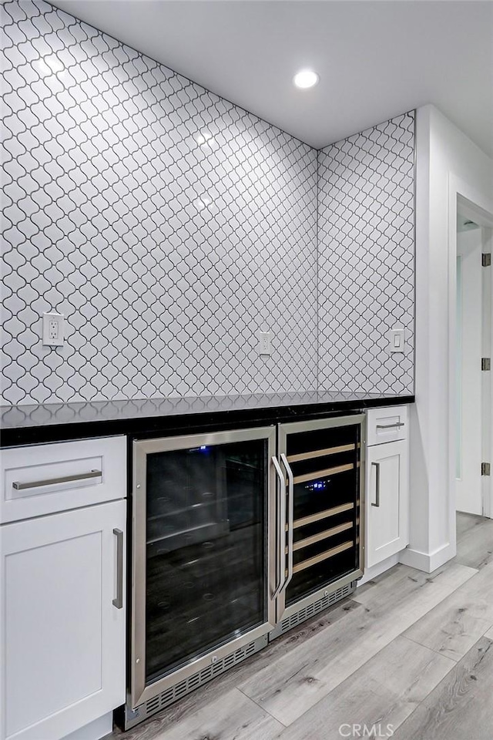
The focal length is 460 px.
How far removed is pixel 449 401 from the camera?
8.85ft

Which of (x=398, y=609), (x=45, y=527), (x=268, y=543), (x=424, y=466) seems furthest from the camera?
(x=424, y=466)

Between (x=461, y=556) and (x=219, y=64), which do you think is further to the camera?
(x=461, y=556)

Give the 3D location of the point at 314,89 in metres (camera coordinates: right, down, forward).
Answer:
(0.35, -1.45, 2.38)

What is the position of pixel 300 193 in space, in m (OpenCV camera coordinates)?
(0.34, -1.13, 2.96)

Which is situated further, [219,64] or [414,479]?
[414,479]

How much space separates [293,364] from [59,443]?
73.9 inches

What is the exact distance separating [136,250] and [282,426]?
104 centimetres

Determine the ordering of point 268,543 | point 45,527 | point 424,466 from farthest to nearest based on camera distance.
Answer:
point 424,466
point 268,543
point 45,527

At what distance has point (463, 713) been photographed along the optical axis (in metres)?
1.49

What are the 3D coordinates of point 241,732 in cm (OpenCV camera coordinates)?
(-2, 110, 139)

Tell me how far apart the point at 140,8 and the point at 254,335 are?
155cm

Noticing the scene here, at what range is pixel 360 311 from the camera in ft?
9.36

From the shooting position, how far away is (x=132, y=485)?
54.1 inches

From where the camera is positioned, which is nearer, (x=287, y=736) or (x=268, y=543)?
(x=287, y=736)

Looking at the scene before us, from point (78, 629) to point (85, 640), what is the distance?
41 mm

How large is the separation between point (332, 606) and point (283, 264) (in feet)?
6.20

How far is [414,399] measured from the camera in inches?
101

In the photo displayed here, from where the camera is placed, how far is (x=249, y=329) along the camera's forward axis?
2.61 metres

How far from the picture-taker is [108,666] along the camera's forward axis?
1.32 meters

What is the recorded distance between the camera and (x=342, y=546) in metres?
2.13

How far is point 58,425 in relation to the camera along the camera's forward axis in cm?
121

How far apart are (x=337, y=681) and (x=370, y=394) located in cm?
141
